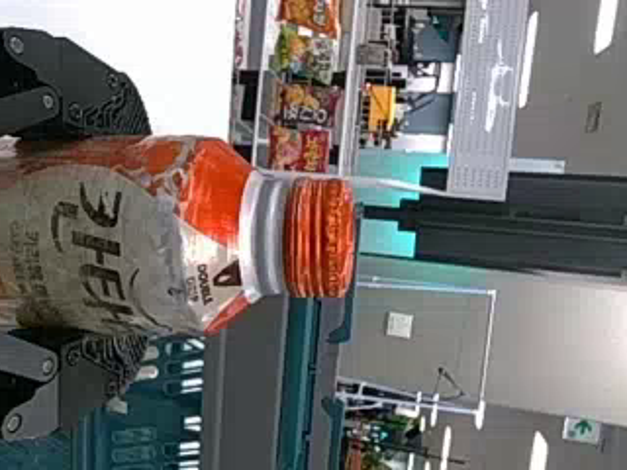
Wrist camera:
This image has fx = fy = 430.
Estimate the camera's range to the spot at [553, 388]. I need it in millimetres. About 2156 mm.
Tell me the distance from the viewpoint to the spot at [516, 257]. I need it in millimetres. About 1506 mm.
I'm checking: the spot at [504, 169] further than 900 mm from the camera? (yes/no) Yes.
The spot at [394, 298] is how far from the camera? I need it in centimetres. Roughly 228.0 cm from the viewpoint.
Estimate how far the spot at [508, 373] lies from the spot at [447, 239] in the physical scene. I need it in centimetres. I'd say 110.4 cm.
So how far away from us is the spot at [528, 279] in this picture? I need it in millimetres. I'd say 2134 mm.
